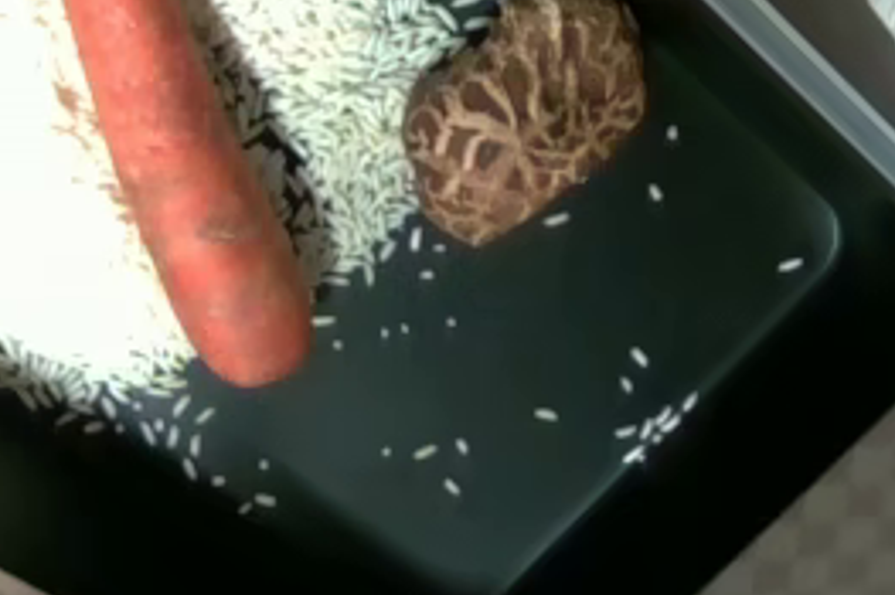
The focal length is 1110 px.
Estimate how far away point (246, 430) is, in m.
0.278
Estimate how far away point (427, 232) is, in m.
0.268
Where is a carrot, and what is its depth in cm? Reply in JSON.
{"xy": [212, 232], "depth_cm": 22.8}
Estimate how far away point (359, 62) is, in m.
0.250
